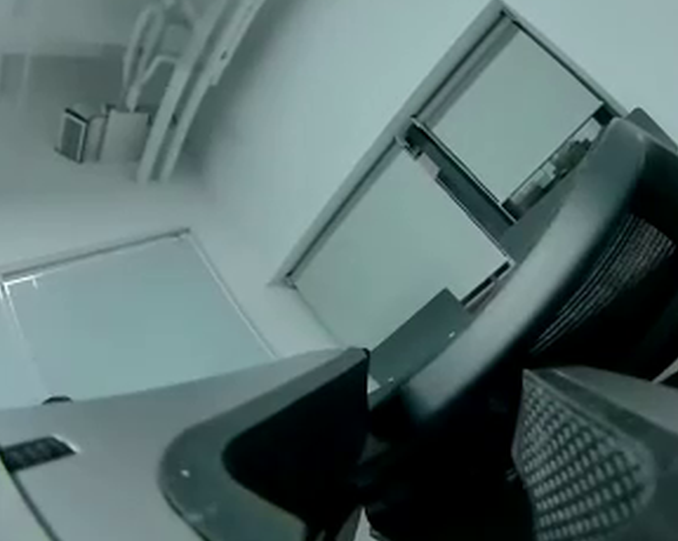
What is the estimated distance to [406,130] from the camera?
175.8 centimetres

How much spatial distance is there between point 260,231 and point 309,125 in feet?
2.710

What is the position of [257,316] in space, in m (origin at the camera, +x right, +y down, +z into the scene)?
(-0.516, 0.295, 2.394)

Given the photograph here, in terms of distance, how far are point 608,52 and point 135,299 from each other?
2.693 m

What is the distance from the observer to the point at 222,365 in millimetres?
2163

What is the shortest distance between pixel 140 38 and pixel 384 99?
1645 millimetres

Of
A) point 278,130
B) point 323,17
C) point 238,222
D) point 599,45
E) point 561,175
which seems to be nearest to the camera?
point 599,45

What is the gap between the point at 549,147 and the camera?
1352mm

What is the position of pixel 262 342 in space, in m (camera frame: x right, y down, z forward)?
(-0.474, 0.445, 2.329)

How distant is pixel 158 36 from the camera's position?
1.829 metres

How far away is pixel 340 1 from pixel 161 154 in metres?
1.640

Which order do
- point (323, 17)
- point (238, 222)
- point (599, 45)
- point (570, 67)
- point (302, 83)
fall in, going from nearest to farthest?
point (599, 45), point (570, 67), point (323, 17), point (302, 83), point (238, 222)

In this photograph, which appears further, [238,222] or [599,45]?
[238,222]

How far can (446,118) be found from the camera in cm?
161.0

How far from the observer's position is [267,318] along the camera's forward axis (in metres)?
2.408

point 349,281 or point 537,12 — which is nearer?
point 537,12

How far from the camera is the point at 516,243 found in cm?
136.6

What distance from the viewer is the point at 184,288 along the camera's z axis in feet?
7.565

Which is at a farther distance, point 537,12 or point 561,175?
point 561,175

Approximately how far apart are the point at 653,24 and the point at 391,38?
118.7 cm

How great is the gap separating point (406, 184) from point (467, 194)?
1.097 ft

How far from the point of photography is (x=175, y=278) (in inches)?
90.83

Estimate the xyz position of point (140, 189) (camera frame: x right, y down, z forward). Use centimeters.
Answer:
(-140.8, -49.7, 244.5)
